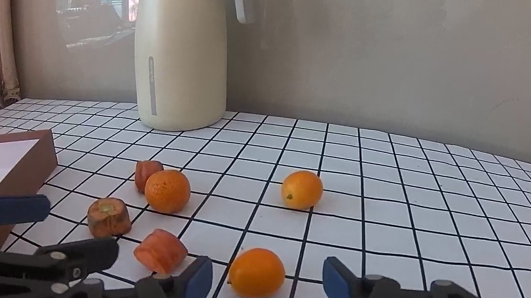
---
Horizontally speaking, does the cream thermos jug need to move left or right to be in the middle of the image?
Right.
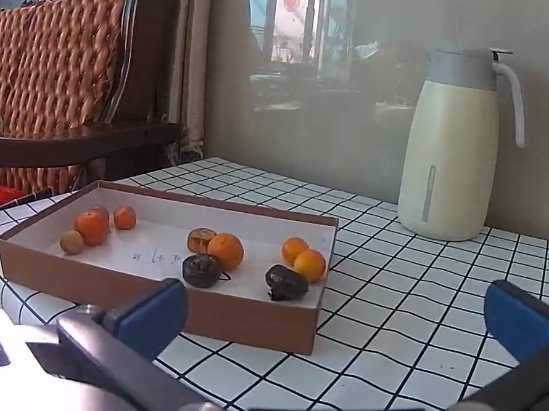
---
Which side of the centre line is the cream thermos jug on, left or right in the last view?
Right.
